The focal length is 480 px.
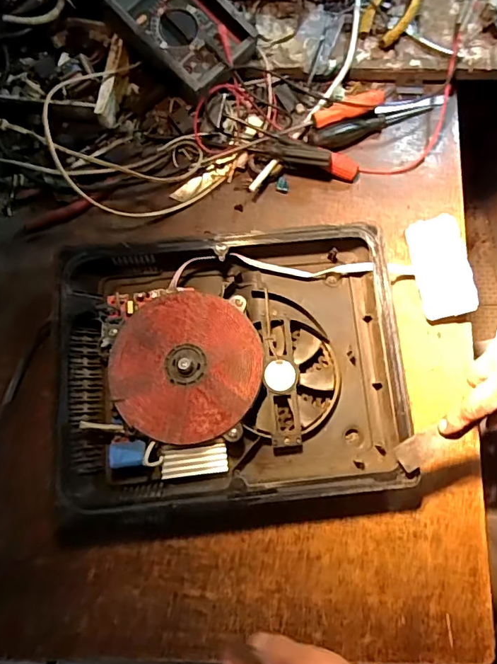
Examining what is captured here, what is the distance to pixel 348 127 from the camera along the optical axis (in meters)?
0.540

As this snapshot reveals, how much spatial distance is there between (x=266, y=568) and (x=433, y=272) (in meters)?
0.345

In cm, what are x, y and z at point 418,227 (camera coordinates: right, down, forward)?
(19.0, -11.6, 52.1)

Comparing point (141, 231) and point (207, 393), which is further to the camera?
point (141, 231)

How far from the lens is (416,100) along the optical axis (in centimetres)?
57.1

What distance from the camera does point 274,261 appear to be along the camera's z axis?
523 mm

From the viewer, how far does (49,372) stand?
1.689 feet

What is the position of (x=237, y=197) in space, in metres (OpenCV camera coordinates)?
(-0.012, -0.158, 0.557)

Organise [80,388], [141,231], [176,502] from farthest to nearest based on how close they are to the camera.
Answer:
[141,231] → [80,388] → [176,502]

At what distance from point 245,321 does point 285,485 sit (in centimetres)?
15.9

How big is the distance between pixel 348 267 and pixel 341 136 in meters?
0.163

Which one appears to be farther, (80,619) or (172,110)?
(172,110)

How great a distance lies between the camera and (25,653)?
0.472 meters

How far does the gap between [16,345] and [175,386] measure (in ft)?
0.591

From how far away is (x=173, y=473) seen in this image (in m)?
0.470

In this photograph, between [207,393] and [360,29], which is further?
[360,29]

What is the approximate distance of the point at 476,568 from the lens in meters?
0.478

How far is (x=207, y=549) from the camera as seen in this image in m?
0.491

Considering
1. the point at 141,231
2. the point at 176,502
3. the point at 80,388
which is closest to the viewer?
the point at 176,502

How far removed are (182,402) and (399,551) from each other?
26.0 cm

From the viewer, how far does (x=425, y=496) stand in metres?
0.494

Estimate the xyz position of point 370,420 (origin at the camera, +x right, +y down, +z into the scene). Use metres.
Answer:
(0.124, 0.089, 0.488)

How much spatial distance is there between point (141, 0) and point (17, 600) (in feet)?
2.041
